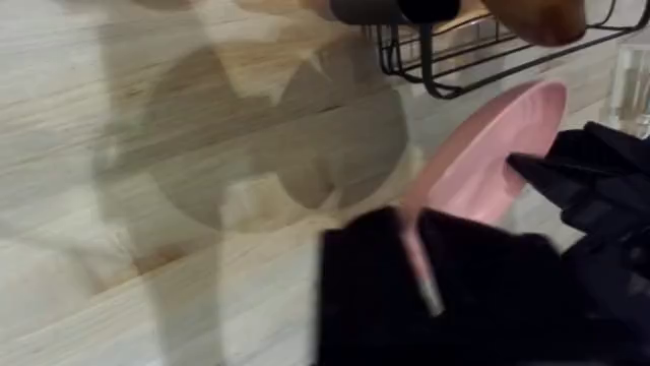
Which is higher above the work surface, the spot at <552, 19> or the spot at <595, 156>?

the spot at <552, 19>

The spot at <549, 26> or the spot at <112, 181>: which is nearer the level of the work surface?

the spot at <112, 181>

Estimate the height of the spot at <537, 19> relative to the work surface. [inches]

8.8 inches

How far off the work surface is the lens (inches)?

12.3 inches

